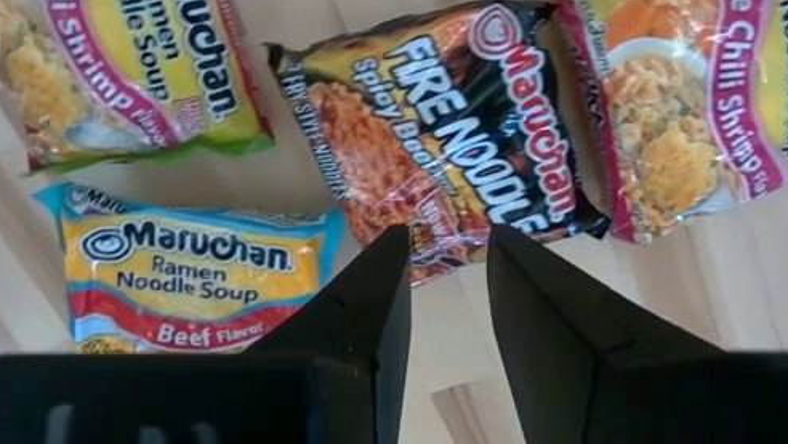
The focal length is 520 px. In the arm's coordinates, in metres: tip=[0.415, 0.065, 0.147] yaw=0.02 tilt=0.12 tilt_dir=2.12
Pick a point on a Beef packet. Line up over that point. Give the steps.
Beef packet: pixel (422, 93)
Where the gripper would land: (446, 141)
Offset right in the picture ≈ -0.011 m
Offset up in the picture ≈ 0.019 m
Picture right, in the arm's axes = (cos(yaw), sin(yaw)) = (cos(0.02), sin(0.02)) = (1.000, 0.020)
Picture up, in the arm's axes = (-sin(yaw), cos(yaw)) = (-0.020, 1.000)
Move = offset right * picture right + offset up * picture up = -0.011 * (1.000, 0.020) + 0.019 * (-0.020, 1.000) = (-0.011, 0.019) m
Goal = tip + move = (0.415, 0.065) + (-0.011, 0.019) = (0.404, 0.084) m
Length of the move = sqrt((-0.011)^2 + 0.019^2) = 0.022 m
Lined up already (within 0.02 m)? 0.022 >= 0.02, so no
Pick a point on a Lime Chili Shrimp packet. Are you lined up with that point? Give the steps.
Lime Chili Shrimp packet: pixel (700, 13)
Where the gripper would land: (446, 141)
Offset right in the picture ≈ 0.094 m
Offset up in the picture ≈ 0.050 m
Picture right, in the arm's axes = (cos(yaw), sin(yaw)) = (cos(0.02), sin(0.02)) = (1.000, 0.020)
Picture up, in the arm's axes = (-sin(yaw), cos(yaw)) = (-0.020, 1.000)
Move = offset right * picture right + offset up * picture up = 0.094 * (1.000, 0.020) + 0.050 * (-0.020, 1.000) = (0.093, 0.052) m
Goal = tip + move = (0.415, 0.065) + (0.093, 0.052) = (0.508, 0.117) m
Length of the move = sqrt(0.093^2 + 0.052^2) = 0.107 m
Lined up (within 0.02 m)? 0.107 >= 0.02, so no
